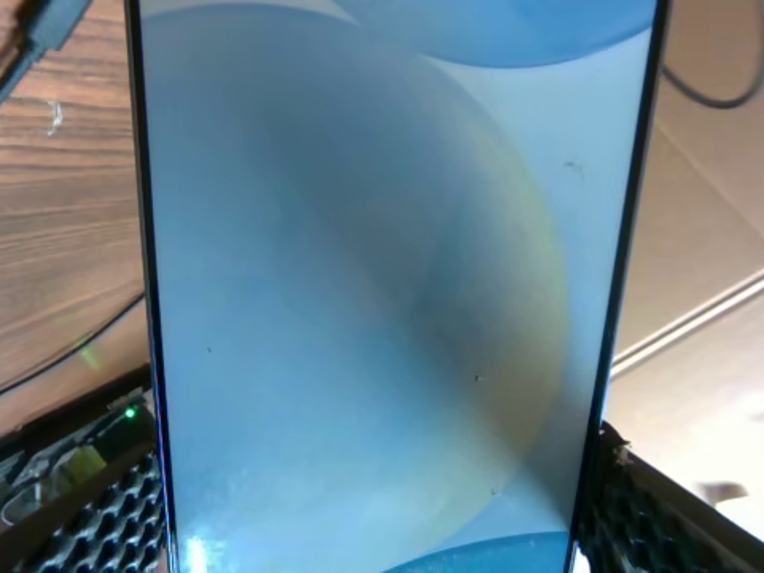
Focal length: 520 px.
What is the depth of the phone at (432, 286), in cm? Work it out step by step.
Real size: about 7.4 cm
Endpoints: (147, 286), (621, 286)
Apparent size = 621 - 147 = 474 px
Distance = focal length * real size / apparent size = 520 * 7.4 / 474 = 8.1 cm
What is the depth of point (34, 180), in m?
0.206
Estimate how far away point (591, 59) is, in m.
0.070
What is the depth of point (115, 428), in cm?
49.8
